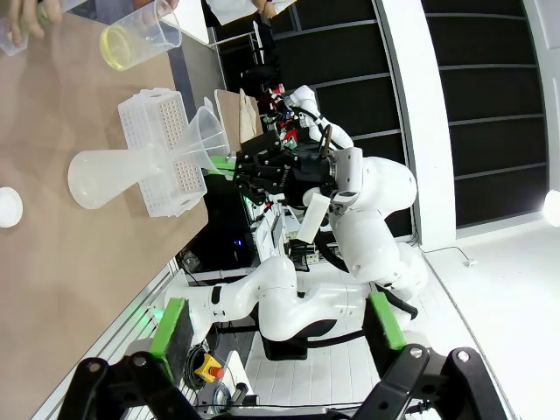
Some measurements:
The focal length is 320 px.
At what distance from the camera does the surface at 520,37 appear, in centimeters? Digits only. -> 363.2
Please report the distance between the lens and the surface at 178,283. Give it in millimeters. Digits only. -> 970
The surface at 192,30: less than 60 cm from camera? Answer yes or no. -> no
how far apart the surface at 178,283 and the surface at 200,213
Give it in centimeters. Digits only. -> 23.6
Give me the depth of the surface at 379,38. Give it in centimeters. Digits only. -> 431.1
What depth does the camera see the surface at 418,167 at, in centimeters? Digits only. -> 454.0
